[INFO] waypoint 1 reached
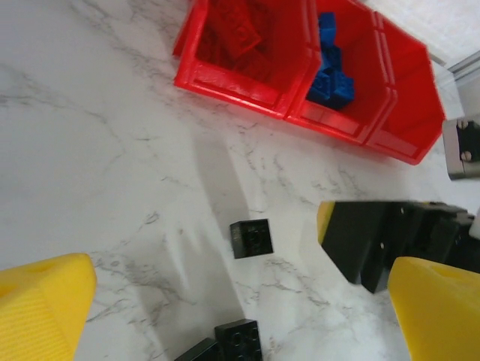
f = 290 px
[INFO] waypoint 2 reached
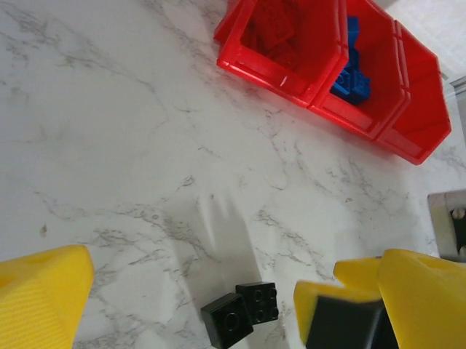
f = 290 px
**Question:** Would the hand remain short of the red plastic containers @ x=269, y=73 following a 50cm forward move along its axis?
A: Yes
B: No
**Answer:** B

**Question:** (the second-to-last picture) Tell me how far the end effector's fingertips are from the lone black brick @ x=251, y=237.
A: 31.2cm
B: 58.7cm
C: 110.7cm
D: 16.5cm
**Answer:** D

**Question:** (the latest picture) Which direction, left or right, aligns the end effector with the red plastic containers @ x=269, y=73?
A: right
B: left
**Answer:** A

